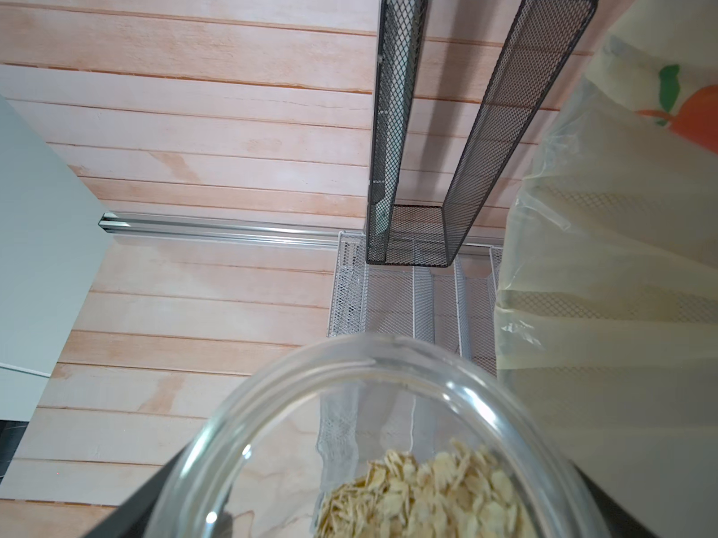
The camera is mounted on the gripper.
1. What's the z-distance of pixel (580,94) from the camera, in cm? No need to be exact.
16
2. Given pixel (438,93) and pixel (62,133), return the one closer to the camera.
pixel (438,93)
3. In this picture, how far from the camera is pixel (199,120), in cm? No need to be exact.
47
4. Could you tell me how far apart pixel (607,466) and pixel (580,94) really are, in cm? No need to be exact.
19
